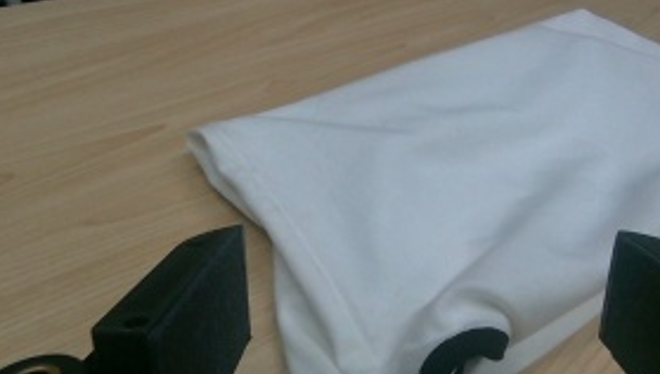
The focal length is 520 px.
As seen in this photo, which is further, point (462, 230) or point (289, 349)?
point (462, 230)

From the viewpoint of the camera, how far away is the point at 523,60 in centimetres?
31.8

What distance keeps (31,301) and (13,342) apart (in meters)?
0.02

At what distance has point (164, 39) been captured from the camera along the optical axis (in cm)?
35.9

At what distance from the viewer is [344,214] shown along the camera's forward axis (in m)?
0.21

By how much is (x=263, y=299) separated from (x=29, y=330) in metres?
0.08

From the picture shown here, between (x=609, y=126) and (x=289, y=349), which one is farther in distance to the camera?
(x=609, y=126)

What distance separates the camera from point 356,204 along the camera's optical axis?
0.21m

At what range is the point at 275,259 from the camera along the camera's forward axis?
0.20 metres

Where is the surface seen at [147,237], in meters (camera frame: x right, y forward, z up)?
(-0.075, 0.220, -0.021)

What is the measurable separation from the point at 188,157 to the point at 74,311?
0.10 meters

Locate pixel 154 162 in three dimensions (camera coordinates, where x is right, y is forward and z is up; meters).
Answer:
(-0.084, 0.258, 0.012)

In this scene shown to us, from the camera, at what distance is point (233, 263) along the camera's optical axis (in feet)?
0.31

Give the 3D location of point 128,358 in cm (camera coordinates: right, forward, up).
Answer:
(-2.5, 6.6, -2.2)

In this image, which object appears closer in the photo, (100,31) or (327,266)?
(327,266)

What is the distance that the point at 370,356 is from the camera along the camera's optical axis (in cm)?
17.0

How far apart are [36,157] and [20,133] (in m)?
0.02

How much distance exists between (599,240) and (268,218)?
130mm

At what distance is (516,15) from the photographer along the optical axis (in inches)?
16.29

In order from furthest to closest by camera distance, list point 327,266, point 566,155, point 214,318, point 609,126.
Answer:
point 609,126
point 566,155
point 327,266
point 214,318

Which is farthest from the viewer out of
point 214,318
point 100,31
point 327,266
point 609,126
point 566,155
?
point 100,31

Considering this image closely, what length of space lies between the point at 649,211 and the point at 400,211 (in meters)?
0.10

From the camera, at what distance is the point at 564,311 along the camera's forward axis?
0.553ft
